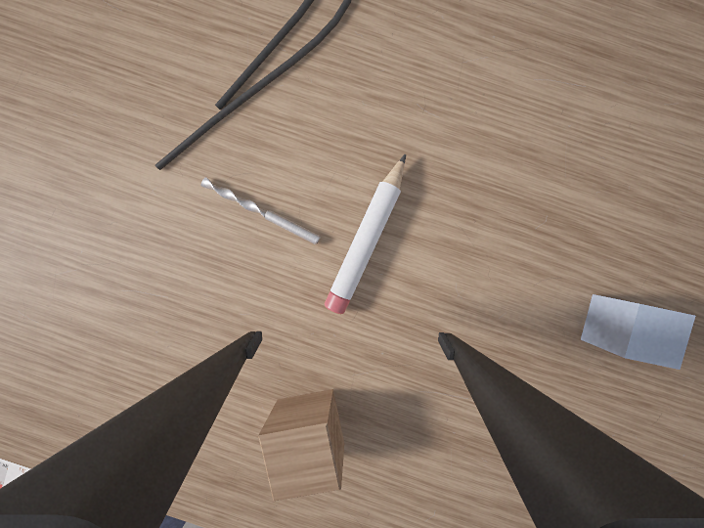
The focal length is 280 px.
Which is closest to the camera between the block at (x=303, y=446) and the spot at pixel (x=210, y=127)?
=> the block at (x=303, y=446)
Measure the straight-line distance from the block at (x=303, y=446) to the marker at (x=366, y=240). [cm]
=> 11.8 centimeters
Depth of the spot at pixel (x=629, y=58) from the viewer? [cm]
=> 17.2 centimeters
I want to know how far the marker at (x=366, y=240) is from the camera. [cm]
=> 16.8 centimeters
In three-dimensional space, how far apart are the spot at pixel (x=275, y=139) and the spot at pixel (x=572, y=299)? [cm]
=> 21.6 centimeters
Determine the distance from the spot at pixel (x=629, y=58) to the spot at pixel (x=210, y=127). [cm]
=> 26.1 centimeters
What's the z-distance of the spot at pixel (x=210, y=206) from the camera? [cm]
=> 18.3 centimeters
